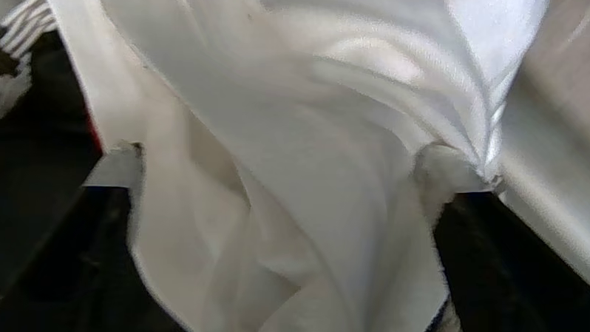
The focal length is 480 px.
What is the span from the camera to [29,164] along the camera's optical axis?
0.792 feet

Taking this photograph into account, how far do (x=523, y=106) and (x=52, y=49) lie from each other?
1.262 ft

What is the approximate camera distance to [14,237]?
24.4 cm

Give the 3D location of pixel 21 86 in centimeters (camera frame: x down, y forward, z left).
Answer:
(-4.7, 26.8, 16.2)

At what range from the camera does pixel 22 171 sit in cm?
24.0

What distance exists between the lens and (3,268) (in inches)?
10.07

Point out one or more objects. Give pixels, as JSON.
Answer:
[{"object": "garment", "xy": [302, 129]}]

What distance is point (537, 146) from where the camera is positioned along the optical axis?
468mm

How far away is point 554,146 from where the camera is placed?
459 mm

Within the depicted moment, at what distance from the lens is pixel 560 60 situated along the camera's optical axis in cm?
41.4

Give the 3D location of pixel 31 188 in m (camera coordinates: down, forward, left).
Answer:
(0.012, 0.240, 0.140)

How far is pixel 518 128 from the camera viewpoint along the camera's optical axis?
46.8cm
